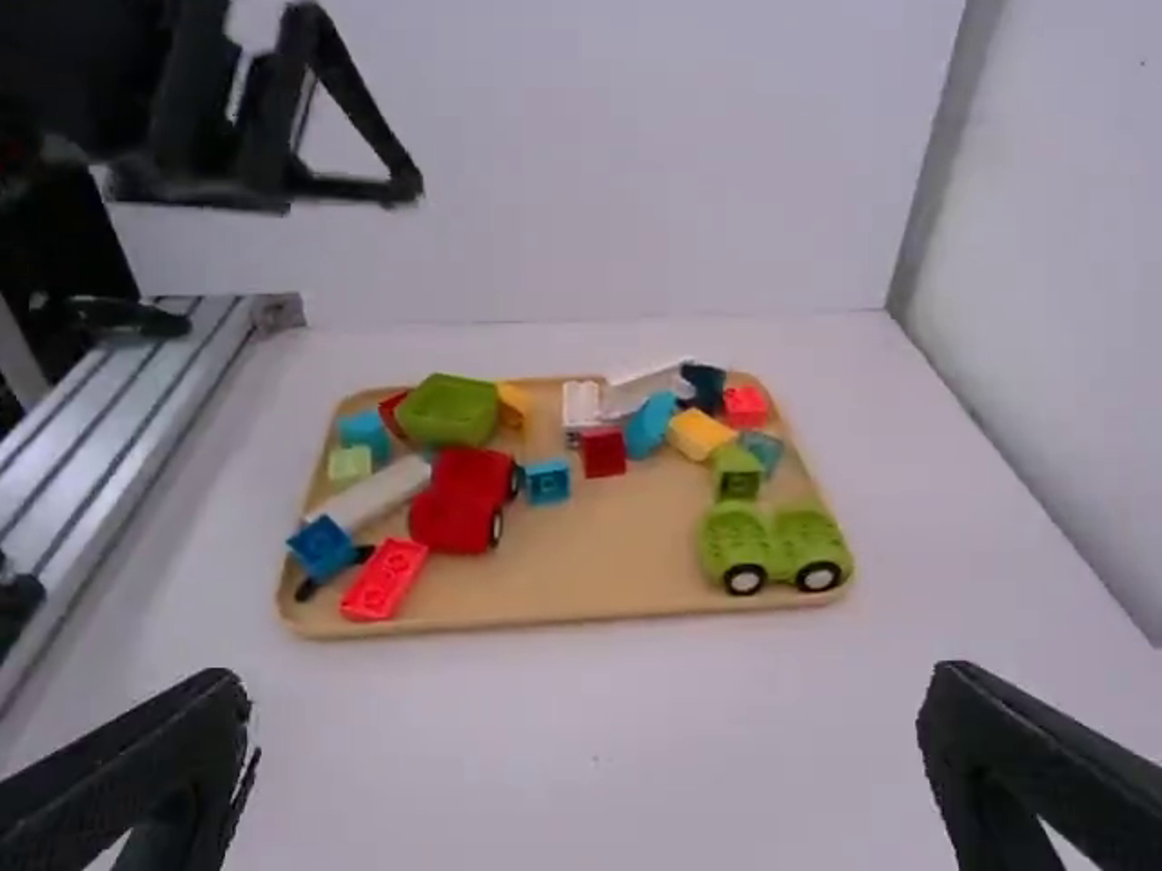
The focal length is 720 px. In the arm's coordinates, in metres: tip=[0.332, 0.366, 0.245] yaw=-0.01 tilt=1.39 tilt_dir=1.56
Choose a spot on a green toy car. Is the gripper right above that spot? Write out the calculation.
Green toy car: pixel (748, 552)
Where the gripper would land: below the picture
Gap right in the picture ≈ 0.103 m
Gap up in the picture ≈ 0.273 m
Picture right, in the arm's axes = (cos(yaw), sin(yaw)) = (cos(-0.01), sin(-0.01)) = (1.000, -0.010)
Picture up, in the arm's axes = (-sin(yaw), cos(yaw)) = (0.010, 1.000)
Move = gap right * picture right + gap up * picture up = 0.103 * (1.000, -0.010) + 0.273 * (0.010, 1.000) = (0.106, 0.272) m
Target = tip + move = (0.332, 0.366) + (0.106, 0.272) = (0.438, 0.638) m
Length of the move = sqrt(0.106^2 + 0.272^2) = 0.292 m
Lined up (within 0.02 m)? 0.292 >= 0.02, so no
